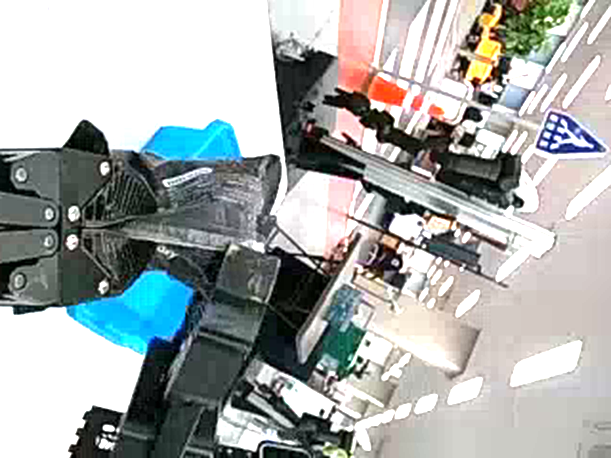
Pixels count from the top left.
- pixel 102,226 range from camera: 0.15 metres
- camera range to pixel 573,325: 4.10 metres
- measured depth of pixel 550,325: 4.56 metres
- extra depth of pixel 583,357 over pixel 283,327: 0.78 metres
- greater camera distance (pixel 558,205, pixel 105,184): pixel 558,205
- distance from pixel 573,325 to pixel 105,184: 4.86 metres
